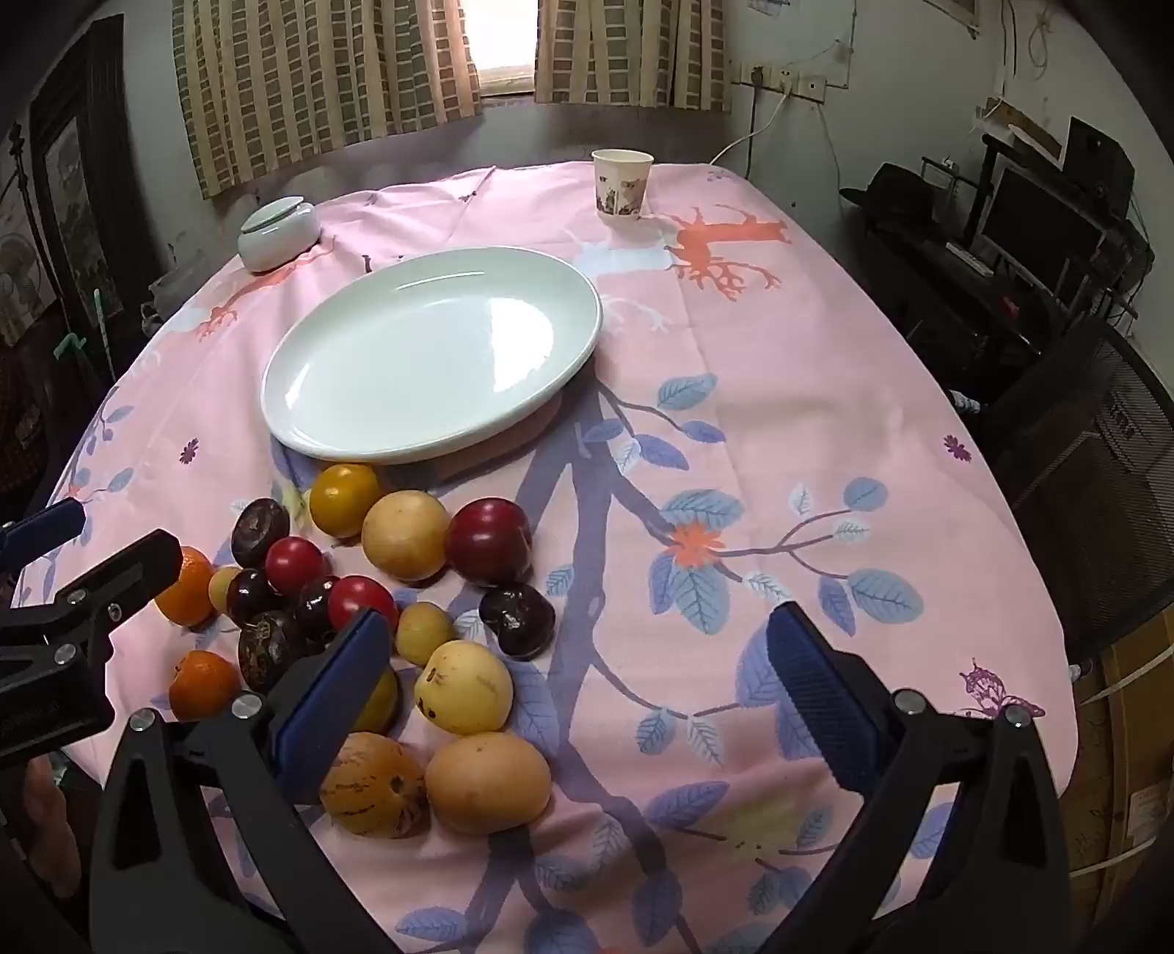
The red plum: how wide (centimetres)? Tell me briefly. Something like 3.8 cm.
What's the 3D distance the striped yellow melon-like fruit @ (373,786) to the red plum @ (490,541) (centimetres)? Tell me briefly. Roughly 11.1 cm.
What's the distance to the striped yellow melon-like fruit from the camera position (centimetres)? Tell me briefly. About 11.2 cm.
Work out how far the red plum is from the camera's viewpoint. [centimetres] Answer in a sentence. The depth is 18.7 cm.
